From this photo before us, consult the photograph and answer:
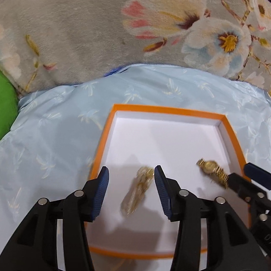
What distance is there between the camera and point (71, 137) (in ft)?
0.629

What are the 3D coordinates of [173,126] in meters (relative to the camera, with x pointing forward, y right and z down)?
(0.214, 0.066, -0.016)

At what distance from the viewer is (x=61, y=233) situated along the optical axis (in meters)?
0.101

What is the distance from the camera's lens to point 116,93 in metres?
0.249

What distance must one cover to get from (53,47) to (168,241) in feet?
1.307

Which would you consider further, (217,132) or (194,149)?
(217,132)

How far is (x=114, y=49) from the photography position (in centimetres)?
24.1

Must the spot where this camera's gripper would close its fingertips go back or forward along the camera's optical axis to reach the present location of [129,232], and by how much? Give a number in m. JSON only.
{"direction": "back", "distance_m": 0.019}

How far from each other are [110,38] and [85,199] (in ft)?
0.953

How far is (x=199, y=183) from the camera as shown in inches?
5.93

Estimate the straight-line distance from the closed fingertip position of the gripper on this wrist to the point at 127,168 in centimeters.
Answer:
3.8

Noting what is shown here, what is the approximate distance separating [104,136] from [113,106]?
5.9cm

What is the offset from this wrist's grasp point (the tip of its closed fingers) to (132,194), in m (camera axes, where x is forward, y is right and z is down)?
(0.012, 0.002, 0.037)

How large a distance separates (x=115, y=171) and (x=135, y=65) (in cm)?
24.2

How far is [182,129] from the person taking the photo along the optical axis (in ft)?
0.691

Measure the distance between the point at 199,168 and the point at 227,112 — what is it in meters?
0.157

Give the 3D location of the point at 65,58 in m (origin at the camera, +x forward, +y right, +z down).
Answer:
(0.229, -0.164, -0.182)

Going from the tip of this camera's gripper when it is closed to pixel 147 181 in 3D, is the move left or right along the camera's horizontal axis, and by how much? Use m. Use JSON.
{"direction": "right", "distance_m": 0.020}

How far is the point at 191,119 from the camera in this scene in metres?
0.211

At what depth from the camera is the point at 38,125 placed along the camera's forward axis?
19.5 centimetres

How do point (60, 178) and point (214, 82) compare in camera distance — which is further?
point (214, 82)

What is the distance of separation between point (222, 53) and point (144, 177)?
0.351m

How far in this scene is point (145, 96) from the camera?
9.58 inches

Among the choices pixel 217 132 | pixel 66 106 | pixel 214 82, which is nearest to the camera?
pixel 217 132

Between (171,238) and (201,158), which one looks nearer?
(171,238)

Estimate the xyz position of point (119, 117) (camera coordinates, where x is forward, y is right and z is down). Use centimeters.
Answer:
(22.3, -2.8, -3.1)

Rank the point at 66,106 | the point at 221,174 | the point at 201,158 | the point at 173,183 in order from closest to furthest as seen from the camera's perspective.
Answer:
the point at 173,183 → the point at 221,174 → the point at 201,158 → the point at 66,106
